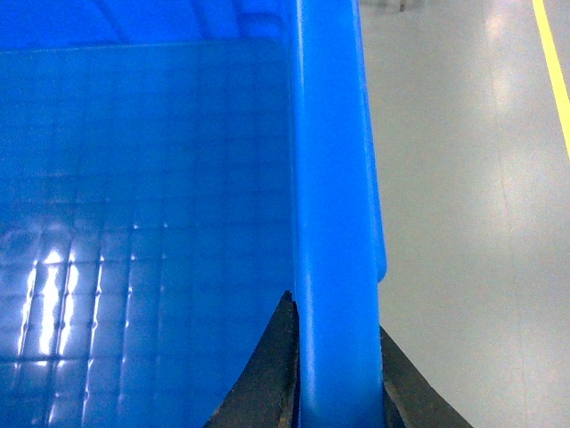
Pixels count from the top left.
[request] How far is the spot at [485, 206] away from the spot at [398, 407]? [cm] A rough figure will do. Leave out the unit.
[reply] 124
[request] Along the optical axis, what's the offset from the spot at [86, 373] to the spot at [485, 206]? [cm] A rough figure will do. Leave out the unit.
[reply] 92
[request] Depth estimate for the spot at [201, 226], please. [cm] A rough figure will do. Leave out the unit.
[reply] 24
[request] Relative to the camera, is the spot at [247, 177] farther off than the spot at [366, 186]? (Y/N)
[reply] Y
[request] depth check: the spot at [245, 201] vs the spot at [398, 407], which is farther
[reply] spot at [245, 201]
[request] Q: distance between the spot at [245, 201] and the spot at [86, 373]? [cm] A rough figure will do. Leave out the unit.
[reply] 15
